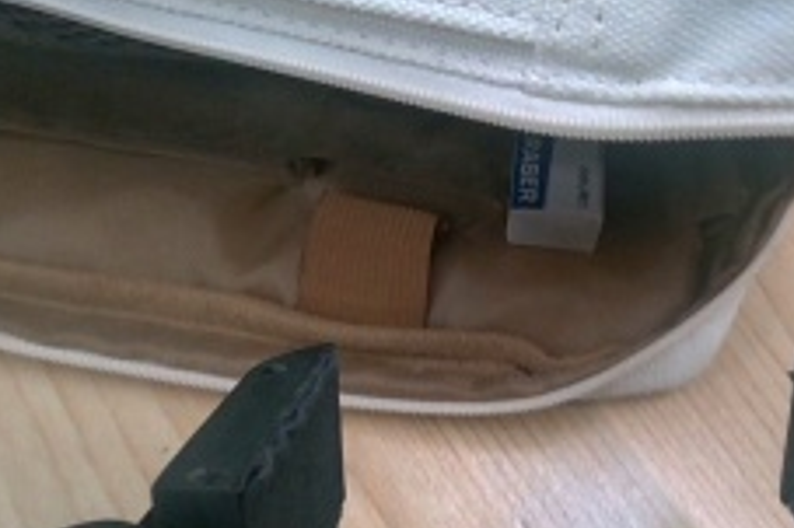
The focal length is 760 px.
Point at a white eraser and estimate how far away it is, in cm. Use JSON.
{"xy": [554, 194], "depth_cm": 14.6}
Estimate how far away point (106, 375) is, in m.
0.151
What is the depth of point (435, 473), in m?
0.141
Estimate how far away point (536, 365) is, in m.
0.146
